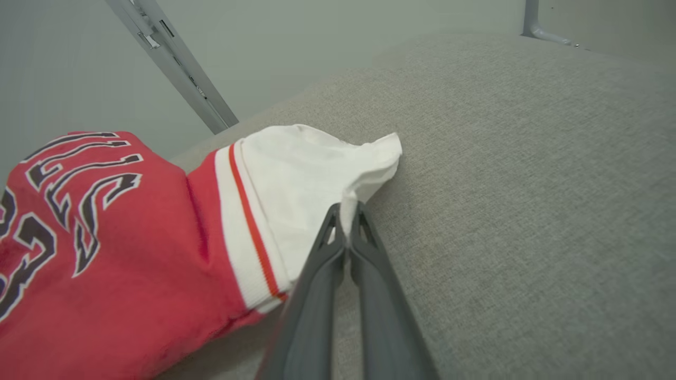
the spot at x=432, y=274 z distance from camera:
12.8cm
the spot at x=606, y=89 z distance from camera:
17.6cm
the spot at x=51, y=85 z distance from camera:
46.3cm
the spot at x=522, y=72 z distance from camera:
21.9cm
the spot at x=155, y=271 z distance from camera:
11.3cm
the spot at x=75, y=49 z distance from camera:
44.9cm
